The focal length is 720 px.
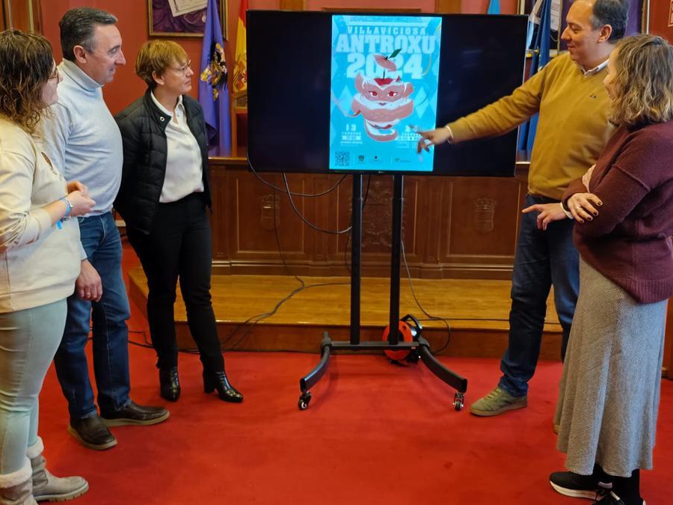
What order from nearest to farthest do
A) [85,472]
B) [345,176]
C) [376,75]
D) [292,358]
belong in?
[85,472], [376,75], [292,358], [345,176]

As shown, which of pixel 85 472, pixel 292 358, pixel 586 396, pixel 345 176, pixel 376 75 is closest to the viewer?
pixel 586 396

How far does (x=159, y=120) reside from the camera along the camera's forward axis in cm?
259

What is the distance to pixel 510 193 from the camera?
166 inches

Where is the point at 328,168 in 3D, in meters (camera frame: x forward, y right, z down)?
(2.98, -0.03, -0.35)

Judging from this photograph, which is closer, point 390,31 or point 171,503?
point 171,503

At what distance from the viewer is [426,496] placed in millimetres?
2291

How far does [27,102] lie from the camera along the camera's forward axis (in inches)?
70.3

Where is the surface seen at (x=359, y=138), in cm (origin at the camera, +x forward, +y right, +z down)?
(293, 9, -46)

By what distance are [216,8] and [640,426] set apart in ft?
15.9

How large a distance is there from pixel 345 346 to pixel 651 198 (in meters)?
1.66

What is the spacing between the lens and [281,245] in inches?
174

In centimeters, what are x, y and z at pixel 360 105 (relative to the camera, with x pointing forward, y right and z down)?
(289, 10, -59)

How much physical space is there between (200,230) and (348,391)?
950 mm

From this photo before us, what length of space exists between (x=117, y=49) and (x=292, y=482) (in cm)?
153

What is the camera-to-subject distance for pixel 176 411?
9.42ft

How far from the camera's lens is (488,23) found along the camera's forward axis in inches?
113

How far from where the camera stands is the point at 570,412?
2.12 meters

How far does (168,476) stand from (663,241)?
171 cm

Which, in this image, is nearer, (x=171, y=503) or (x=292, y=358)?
(x=171, y=503)

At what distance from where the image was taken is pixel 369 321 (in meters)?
3.63

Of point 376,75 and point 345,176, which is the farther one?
point 345,176

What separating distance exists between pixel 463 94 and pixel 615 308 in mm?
1260
